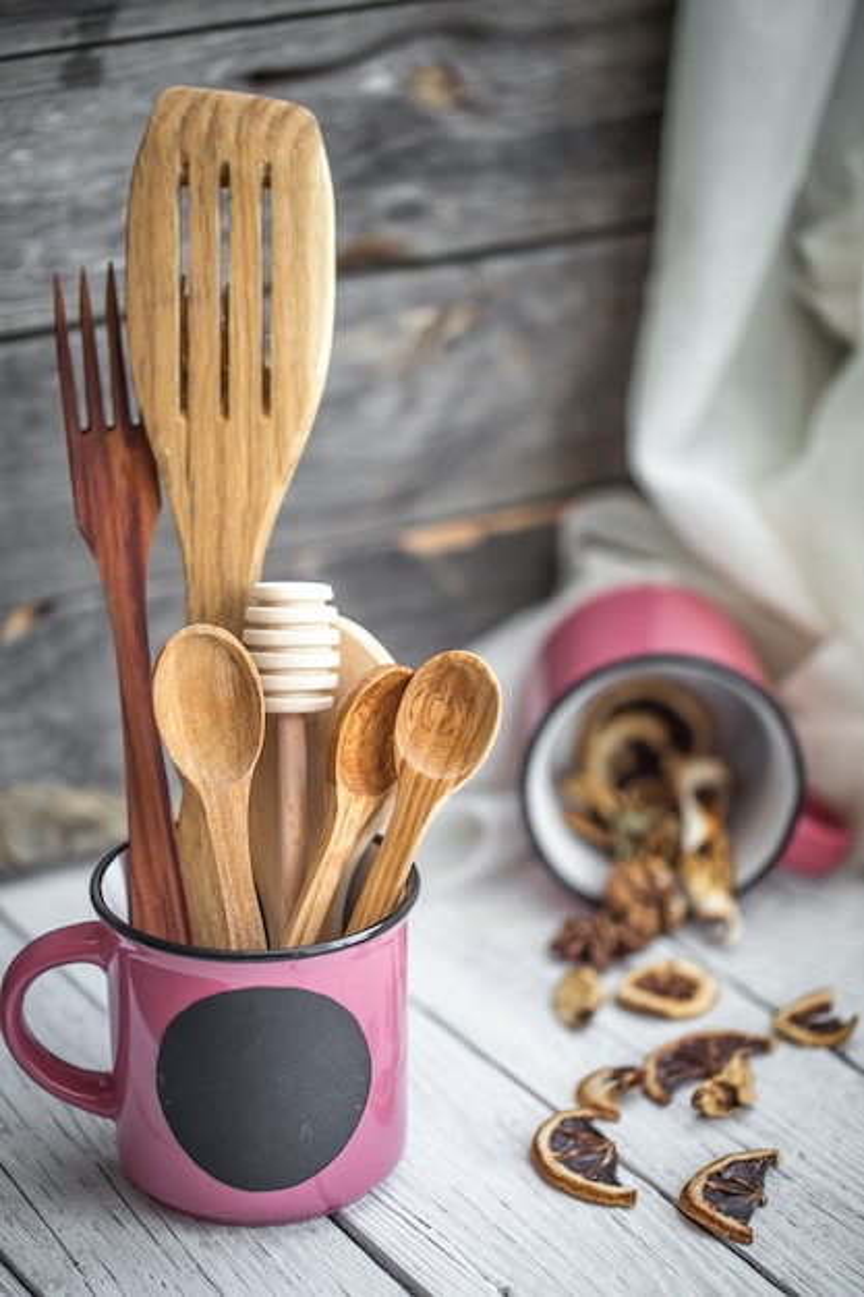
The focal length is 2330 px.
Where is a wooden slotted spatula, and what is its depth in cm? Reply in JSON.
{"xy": [226, 342], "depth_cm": 59.7}
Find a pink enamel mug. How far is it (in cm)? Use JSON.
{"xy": [722, 690], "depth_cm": 81.5}
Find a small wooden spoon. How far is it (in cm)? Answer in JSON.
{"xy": [216, 759], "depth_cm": 57.8}
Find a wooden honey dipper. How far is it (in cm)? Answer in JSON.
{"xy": [289, 697], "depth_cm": 58.2}
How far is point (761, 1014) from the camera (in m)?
0.71
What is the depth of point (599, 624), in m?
0.80
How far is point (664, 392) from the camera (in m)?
0.84
